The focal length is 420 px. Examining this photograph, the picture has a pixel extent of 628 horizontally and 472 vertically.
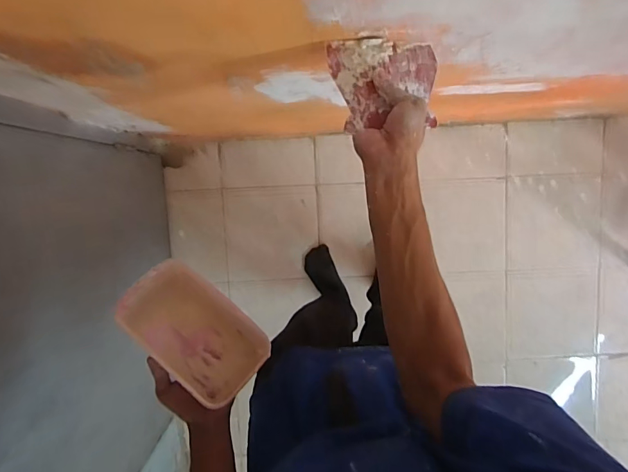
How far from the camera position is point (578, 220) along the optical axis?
131.8cm

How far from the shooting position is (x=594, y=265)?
131.8 centimetres

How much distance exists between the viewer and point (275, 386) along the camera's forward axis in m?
0.59

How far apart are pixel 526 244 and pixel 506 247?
0.07 m

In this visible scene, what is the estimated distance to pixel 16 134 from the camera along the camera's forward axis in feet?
2.13

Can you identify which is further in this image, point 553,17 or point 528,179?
point 528,179

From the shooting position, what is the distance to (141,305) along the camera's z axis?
521 mm

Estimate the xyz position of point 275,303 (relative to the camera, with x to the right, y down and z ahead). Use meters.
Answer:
(-0.119, 0.210, 1.296)

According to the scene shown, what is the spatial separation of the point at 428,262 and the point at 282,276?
911 mm

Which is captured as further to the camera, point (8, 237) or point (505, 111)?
point (505, 111)

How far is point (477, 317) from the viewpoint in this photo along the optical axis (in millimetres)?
1355

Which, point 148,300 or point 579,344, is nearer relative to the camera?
point 148,300

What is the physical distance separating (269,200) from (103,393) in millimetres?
667

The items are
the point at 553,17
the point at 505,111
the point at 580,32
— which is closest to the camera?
the point at 553,17

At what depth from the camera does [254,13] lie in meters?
0.37

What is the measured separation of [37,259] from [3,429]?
0.824 feet

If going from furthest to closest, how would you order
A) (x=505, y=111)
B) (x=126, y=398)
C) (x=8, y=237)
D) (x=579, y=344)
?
1. (x=579, y=344)
2. (x=505, y=111)
3. (x=126, y=398)
4. (x=8, y=237)

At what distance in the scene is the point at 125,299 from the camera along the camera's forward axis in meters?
0.51

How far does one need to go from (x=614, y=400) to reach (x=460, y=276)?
68.2cm

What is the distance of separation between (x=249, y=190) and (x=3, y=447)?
0.84m

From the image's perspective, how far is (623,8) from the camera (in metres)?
0.41

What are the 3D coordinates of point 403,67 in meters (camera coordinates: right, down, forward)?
(0.099, -0.186, 0.462)

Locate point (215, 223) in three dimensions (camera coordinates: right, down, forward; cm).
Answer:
(-30.6, -3.9, 129.5)
